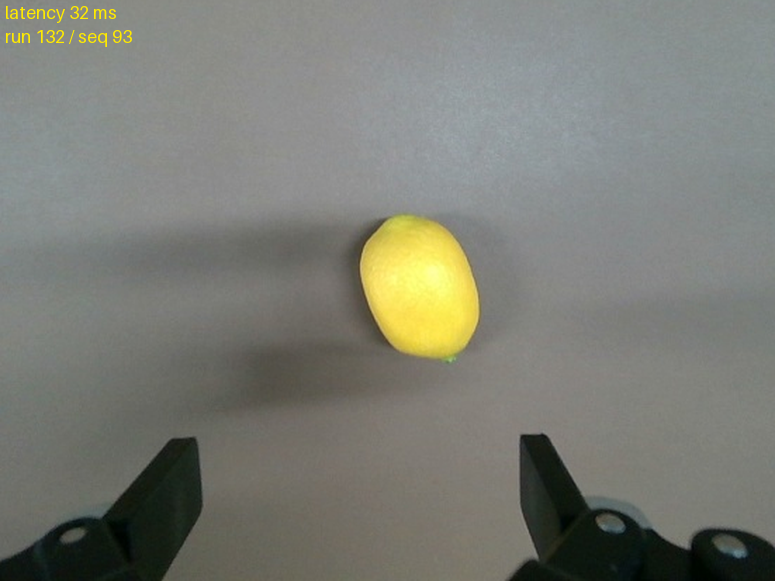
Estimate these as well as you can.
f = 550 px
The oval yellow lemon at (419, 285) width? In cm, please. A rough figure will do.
6
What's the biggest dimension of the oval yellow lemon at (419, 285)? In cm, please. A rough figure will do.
8
